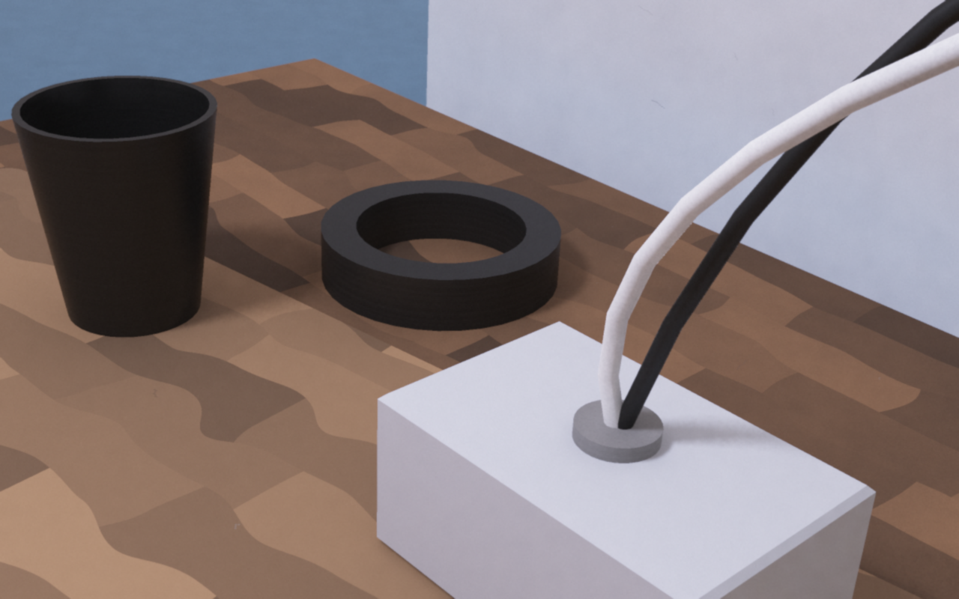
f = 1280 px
> Tell me the distance from the camera to the cup @ (122, 196).
479 mm
> Next: point (114, 34) or point (816, 582), which is closer to the camera?
point (816, 582)
> At what distance from the camera does point (313, 296) appear?
558 mm
